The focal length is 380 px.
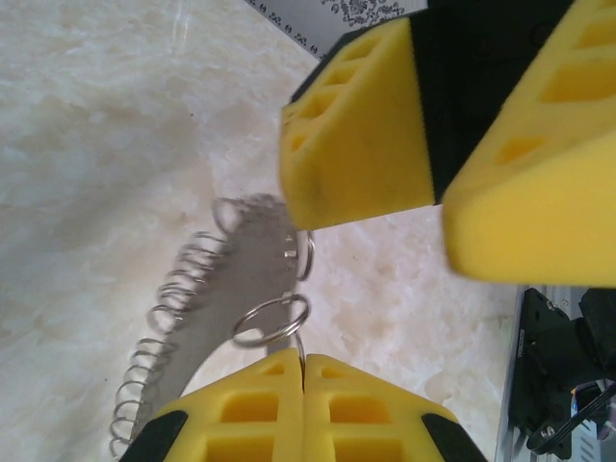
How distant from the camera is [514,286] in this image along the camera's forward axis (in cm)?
50.0

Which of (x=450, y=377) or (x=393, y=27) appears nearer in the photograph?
(x=393, y=27)

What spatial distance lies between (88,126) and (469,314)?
443 mm

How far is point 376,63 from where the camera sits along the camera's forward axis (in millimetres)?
97

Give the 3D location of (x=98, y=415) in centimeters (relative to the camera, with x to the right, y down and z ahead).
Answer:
(-12.8, 11.5, 23.7)

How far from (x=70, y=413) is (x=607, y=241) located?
0.280 metres

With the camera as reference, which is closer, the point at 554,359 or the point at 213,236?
the point at 213,236

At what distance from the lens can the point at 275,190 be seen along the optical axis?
407 millimetres

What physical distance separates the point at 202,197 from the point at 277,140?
0.136m

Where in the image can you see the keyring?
(245, 265)

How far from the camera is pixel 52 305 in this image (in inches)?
10.16

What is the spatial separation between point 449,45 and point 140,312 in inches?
10.29

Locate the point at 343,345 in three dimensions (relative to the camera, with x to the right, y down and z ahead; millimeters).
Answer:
(37, 100, 340)

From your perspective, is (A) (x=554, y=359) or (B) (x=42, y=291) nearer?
(B) (x=42, y=291)

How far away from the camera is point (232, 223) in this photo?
0.361 metres

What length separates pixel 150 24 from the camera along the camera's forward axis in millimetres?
464

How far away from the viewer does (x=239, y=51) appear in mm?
515

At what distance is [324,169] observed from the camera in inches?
3.56
